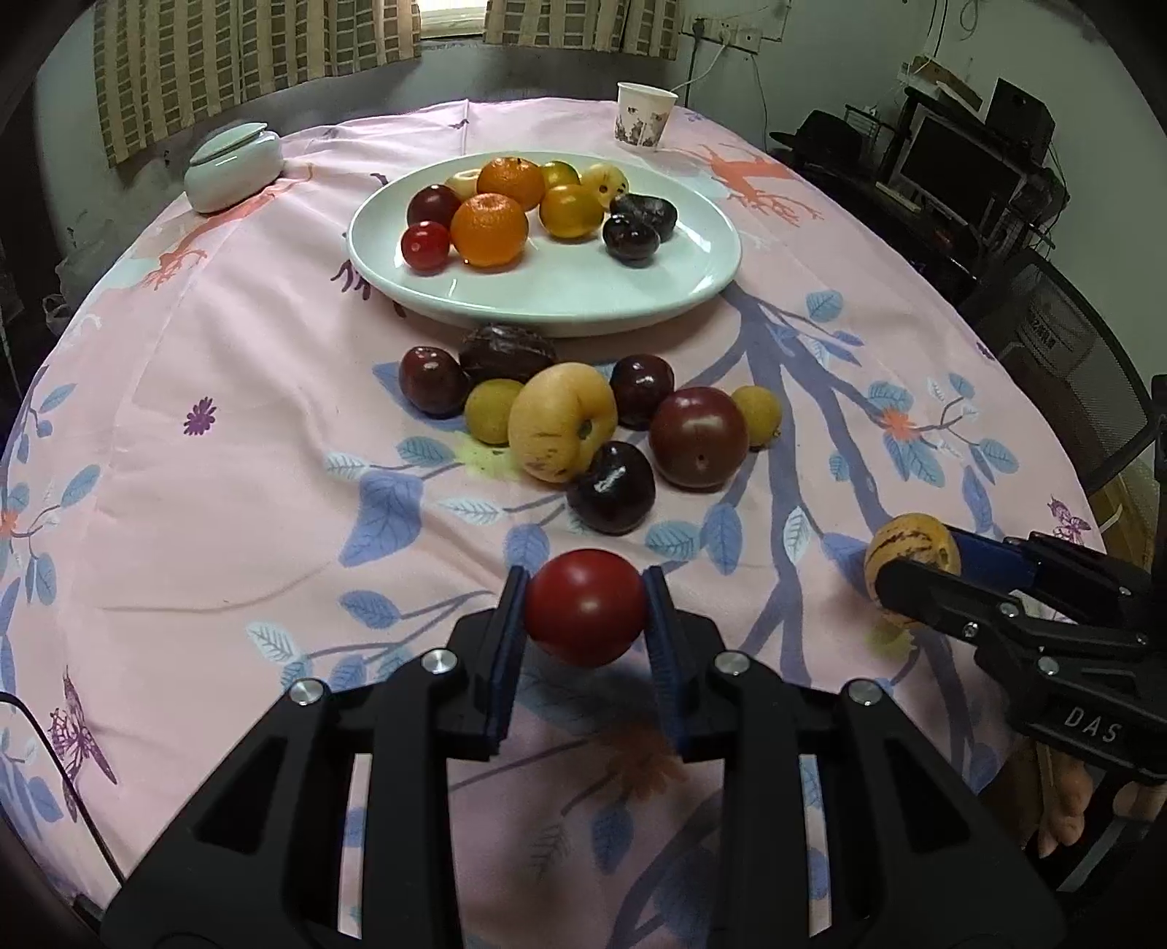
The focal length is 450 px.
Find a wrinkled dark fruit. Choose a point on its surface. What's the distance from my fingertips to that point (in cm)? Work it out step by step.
Where the fingertips would meet: pixel (582, 580), depth ≈ 13.1 cm
Wrinkled dark fruit: pixel (506, 352), depth ≈ 18.0 cm
Ahead = object depth - fingertip depth = 18.0 - 13.1 = 4.9 cm
Right of the fingertips ≈ -3.1 cm
Down from the fingertips ≈ -8.0 cm
Total distance = √(ahead² + right² + down²) = √(4.9² + (-3.1)² + (-8.0)²) = 9.9 cm
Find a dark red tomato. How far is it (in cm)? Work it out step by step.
Pixel: (699, 436)
Opposite edges: (698, 386), (698, 492)
Span in the image = 492 - 386 = 106 px
Actual span ≈ 4.1 cm
Depth = focal length · actual span / span in the image = 450 · 4.1 / 106 = 17.4 cm
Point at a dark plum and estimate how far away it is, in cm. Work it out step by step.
Pixel: (610, 487)
Opposite edges: (584, 527), (645, 457)
Span in the image = √((645 - 584)² + (527 - 457)²) = 93 px
Actual span ≈ 3.3 cm
Depth = focal length · actual span / span in the image = 450 · 3.3 / 93 = 16.0 cm
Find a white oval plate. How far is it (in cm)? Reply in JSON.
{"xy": [553, 295], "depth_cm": 24.2}
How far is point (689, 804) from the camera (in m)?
0.106
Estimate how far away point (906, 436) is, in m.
0.214
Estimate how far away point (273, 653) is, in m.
0.125
